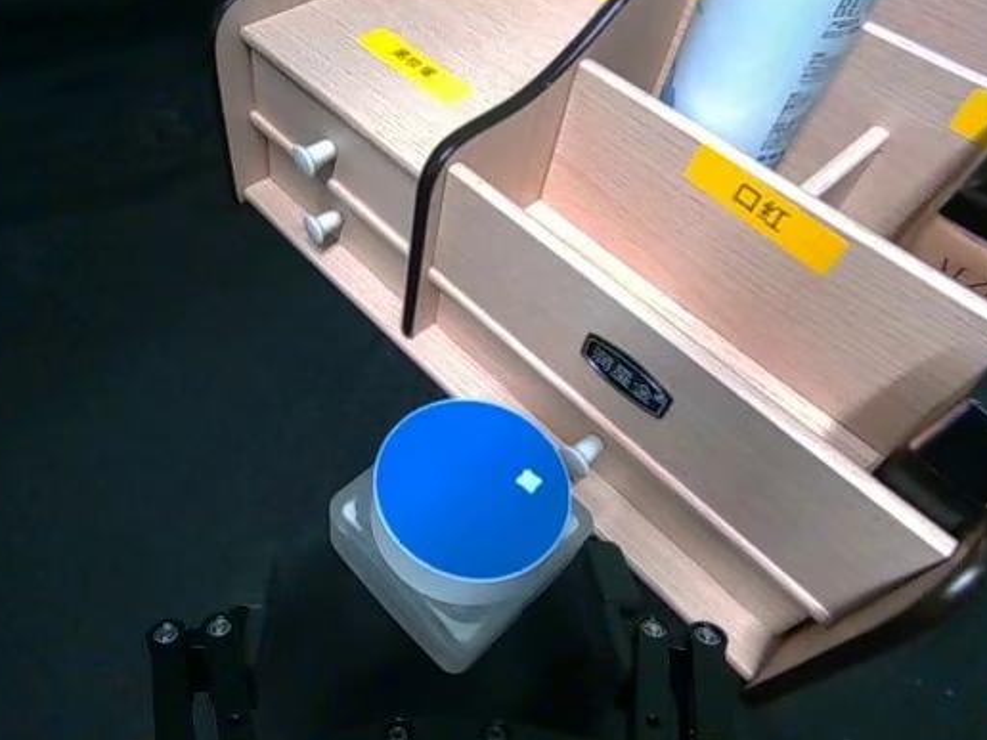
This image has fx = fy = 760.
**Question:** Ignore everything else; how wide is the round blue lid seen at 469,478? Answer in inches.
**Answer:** 2.0 inches

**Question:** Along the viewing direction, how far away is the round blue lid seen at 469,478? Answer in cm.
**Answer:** 20.2 centimeters

